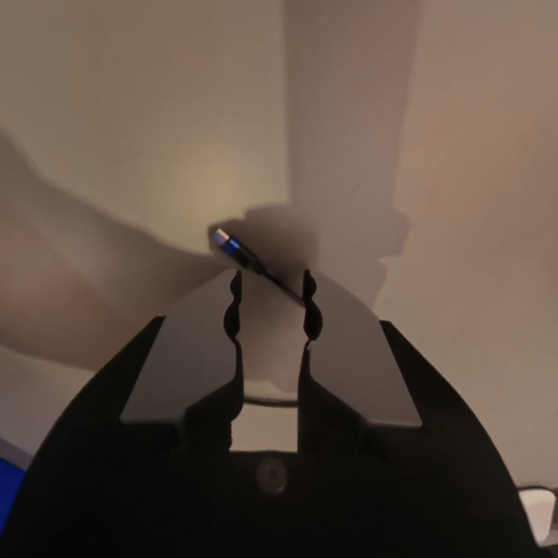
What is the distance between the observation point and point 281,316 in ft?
0.541

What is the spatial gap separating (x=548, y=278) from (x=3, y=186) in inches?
11.42

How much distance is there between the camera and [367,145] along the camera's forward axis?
12.2 centimetres

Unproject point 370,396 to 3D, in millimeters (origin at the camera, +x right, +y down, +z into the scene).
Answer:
(23, 30, 67)

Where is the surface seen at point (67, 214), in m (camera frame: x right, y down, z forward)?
(-0.106, -0.032, 0.132)

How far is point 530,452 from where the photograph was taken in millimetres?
242

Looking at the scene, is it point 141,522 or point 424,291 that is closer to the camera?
point 141,522

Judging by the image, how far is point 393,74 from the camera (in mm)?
111

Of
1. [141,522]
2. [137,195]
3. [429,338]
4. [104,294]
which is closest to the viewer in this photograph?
[141,522]

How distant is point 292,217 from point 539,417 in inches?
10.43

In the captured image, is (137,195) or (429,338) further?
(429,338)

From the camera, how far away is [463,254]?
0.148 metres

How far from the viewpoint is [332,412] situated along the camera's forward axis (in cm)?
6.6

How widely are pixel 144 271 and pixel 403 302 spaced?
0.502ft

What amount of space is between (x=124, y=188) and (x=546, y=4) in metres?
0.180

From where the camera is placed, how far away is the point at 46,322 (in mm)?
162

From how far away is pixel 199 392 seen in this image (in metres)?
0.066

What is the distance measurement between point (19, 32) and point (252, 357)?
18.3cm

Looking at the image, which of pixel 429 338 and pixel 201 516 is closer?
pixel 201 516

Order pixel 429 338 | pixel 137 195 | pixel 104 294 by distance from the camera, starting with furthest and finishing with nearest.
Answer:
pixel 429 338 → pixel 104 294 → pixel 137 195

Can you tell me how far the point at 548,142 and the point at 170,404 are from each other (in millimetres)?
182

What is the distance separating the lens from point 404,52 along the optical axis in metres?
0.108

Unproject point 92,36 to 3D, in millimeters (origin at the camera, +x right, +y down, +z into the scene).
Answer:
(-70, -90, 102)
